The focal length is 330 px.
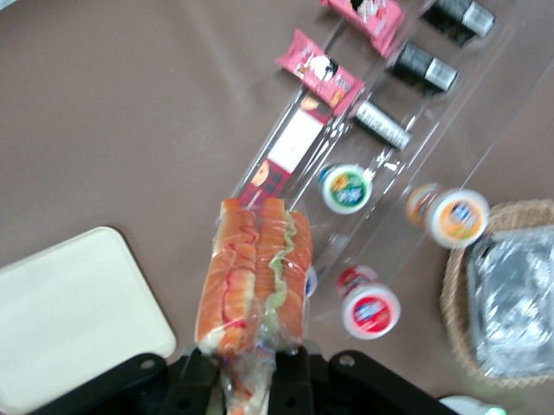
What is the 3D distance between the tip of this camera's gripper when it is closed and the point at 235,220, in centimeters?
4.9

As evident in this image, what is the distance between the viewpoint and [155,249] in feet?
1.91

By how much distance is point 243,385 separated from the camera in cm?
10.9

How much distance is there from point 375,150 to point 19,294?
0.67 m

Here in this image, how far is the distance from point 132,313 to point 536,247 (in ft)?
2.22

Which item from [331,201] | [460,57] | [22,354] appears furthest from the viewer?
[22,354]

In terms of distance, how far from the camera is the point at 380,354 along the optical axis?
604mm

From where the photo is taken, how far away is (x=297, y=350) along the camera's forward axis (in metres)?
0.11

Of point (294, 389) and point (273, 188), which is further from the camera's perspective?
point (273, 188)

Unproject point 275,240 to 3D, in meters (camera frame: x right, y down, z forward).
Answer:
(-0.002, 0.015, 0.149)

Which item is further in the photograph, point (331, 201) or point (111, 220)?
point (111, 220)

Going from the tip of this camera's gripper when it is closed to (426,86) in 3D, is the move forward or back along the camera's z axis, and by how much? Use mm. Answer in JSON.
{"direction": "forward", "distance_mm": 250}

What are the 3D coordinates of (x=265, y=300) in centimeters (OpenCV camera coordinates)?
(-0.6, 3.4, 12.3)

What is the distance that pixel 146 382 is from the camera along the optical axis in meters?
0.10

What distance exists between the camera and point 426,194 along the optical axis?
0.38m

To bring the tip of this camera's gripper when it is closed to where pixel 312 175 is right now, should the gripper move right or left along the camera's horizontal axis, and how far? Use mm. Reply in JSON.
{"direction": "right", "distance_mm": 61}

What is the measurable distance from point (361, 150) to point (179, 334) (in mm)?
457

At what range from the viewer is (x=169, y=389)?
0.278 ft

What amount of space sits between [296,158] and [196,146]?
0.652 feet

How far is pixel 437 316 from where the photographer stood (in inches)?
23.18

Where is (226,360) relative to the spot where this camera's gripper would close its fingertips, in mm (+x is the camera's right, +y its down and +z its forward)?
(-8, -2, -44)

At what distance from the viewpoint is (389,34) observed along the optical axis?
1.513 feet

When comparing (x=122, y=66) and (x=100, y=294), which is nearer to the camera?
(x=122, y=66)

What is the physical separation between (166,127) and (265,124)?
162 mm

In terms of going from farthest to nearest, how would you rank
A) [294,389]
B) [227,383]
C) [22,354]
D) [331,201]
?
[22,354], [331,201], [227,383], [294,389]

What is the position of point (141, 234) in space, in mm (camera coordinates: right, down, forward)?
(-242, 46, 577)

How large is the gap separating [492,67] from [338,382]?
59.0cm
